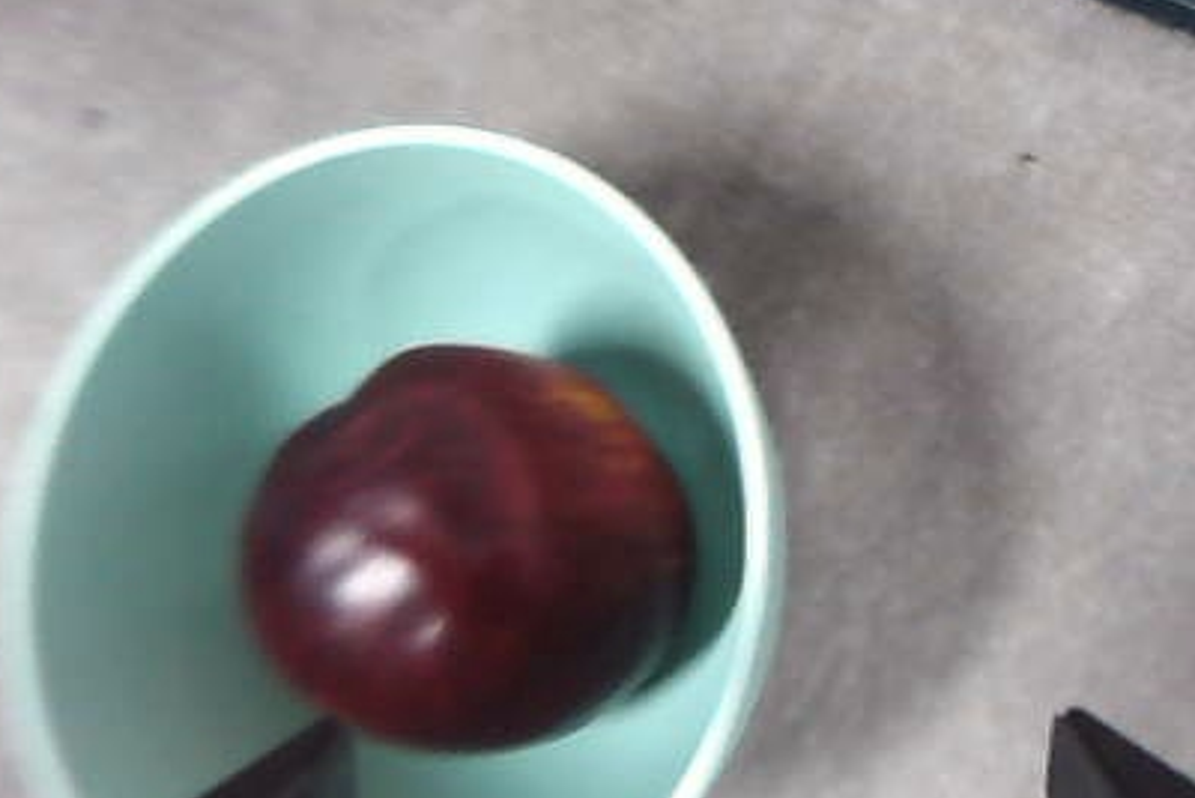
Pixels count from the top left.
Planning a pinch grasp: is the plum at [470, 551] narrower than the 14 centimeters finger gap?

Yes.

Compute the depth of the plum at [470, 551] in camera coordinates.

About 17.1 centimeters.

